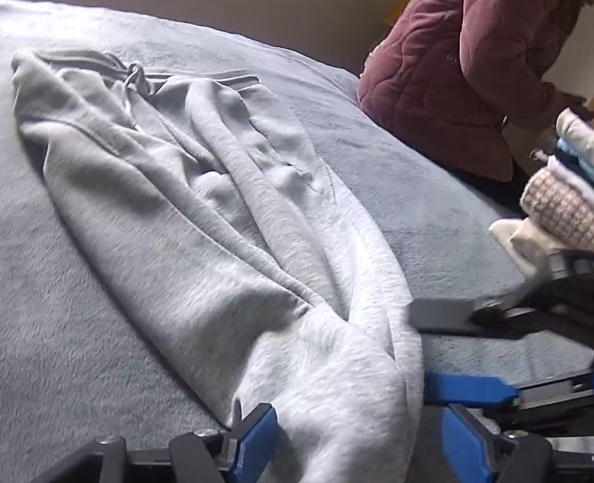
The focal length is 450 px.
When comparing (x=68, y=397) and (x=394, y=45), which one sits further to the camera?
(x=394, y=45)

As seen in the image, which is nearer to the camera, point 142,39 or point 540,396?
point 540,396

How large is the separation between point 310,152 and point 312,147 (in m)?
0.013

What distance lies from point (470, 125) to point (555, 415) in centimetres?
74.8

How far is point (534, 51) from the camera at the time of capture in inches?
30.04

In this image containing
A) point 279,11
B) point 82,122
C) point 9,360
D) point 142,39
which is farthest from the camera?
point 279,11

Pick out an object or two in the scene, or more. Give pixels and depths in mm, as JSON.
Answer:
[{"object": "maroon quilted jacket", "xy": [482, 56], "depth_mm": 719}, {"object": "grey sweatpants", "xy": [214, 234], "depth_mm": 298}]

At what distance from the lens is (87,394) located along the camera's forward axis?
7.93 inches

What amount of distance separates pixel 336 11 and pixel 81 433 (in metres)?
1.840

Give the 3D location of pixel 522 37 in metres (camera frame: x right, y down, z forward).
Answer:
(0.399, -0.400, 0.700)

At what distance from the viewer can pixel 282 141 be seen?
0.537 m

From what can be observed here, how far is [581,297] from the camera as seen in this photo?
0.142 meters

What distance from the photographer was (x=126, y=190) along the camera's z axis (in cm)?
30.1

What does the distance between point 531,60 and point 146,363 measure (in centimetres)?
89.4

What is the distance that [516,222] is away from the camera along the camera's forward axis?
2.125ft

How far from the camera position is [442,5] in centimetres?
75.6

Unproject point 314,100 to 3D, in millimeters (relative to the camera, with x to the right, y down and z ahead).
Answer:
(26, -254, 774)

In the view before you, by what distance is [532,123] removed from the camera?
825 mm
